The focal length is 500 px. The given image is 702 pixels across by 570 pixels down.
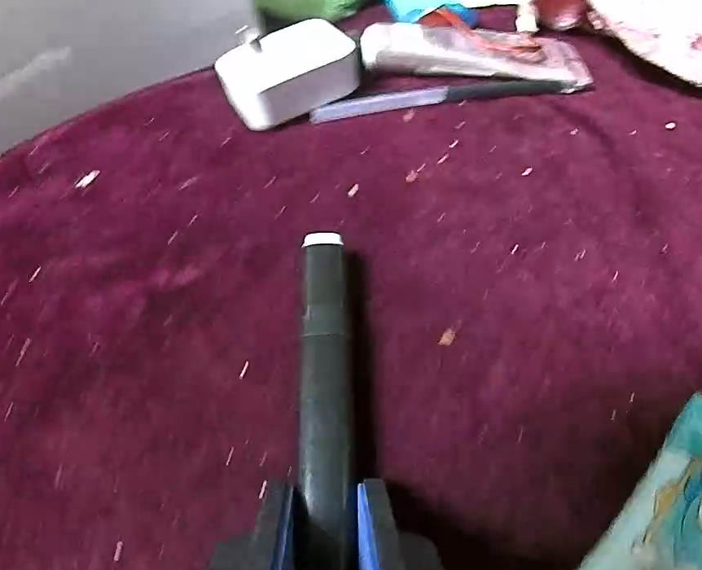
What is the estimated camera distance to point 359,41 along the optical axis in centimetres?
21.7

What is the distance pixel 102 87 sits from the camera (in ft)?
0.744

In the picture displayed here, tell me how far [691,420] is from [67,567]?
192 millimetres

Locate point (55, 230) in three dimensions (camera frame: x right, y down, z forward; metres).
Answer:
(-0.130, -0.029, 0.199)

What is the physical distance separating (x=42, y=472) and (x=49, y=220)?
0.119 m

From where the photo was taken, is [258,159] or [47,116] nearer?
[258,159]

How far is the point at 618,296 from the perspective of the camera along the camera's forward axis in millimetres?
150

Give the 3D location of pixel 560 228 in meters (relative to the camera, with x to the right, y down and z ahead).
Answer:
(0.073, -0.022, 0.167)

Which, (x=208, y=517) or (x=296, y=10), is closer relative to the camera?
(x=208, y=517)

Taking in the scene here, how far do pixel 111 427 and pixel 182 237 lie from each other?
0.246 ft

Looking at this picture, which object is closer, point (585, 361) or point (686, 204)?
point (585, 361)

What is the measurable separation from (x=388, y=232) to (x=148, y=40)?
0.157 m

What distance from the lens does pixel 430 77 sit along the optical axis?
21.5cm

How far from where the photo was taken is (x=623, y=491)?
11.9 cm

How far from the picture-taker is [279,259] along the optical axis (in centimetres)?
17.2

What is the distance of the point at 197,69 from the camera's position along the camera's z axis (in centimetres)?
23.7

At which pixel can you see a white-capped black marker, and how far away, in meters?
(324, 360), 0.139 meters

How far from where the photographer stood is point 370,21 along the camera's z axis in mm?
249
